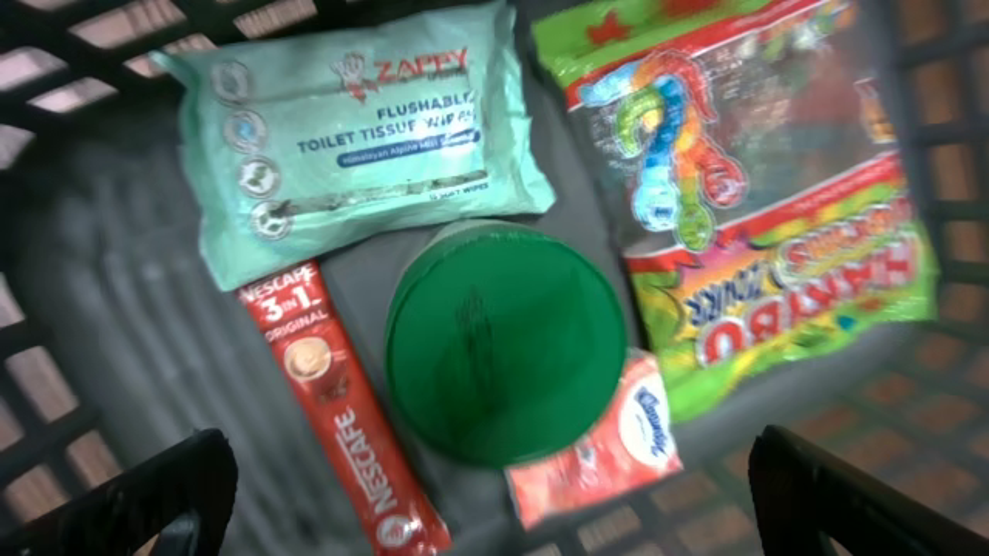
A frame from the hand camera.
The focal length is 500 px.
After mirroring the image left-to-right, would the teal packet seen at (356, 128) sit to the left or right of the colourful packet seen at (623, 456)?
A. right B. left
A. right

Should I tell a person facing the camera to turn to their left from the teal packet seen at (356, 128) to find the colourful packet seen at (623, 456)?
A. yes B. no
A. yes

